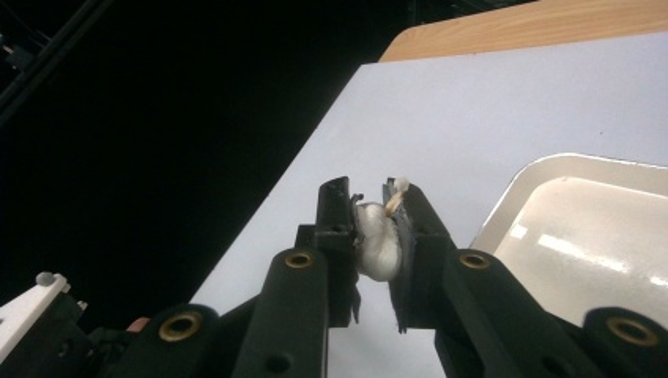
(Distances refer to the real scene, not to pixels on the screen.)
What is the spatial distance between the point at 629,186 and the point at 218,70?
87.2cm

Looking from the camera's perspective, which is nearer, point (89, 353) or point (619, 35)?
point (89, 353)

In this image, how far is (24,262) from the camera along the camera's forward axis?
75.1 cm

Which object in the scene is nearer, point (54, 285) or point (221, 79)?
point (54, 285)

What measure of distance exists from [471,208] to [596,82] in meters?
0.135

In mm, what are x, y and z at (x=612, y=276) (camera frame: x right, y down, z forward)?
(155, 49, 188)

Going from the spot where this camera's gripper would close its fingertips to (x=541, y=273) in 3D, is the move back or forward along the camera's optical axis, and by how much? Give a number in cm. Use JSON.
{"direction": "forward", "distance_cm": 9.9}

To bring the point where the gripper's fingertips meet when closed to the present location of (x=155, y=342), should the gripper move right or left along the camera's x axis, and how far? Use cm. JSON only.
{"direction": "left", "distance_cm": 3.5}

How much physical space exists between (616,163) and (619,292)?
75mm

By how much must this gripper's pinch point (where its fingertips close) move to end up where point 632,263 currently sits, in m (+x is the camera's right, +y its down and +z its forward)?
(0.155, 0.035, 0.073)

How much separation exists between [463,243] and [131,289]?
0.890 metres

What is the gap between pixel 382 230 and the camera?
0.291ft

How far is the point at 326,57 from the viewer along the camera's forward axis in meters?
1.028

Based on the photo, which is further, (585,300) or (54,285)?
(585,300)

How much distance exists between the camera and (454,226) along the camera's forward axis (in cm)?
27.1

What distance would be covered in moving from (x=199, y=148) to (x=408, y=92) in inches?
25.01

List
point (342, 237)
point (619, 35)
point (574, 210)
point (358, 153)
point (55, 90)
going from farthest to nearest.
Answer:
point (55, 90)
point (358, 153)
point (619, 35)
point (574, 210)
point (342, 237)

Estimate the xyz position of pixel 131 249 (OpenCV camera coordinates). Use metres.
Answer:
(-0.503, 0.152, 0.849)

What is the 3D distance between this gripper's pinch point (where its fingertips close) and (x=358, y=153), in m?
0.303

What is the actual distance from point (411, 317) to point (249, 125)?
90.7 centimetres

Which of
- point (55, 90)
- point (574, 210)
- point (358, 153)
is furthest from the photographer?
point (55, 90)

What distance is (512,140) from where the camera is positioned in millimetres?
281

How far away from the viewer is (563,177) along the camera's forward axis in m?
0.233

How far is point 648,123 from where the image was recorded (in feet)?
0.726

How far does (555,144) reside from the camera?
0.255 m

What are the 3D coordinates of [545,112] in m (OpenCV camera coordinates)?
(0.172, -0.062, 0.275)

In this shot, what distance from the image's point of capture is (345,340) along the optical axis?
0.909ft
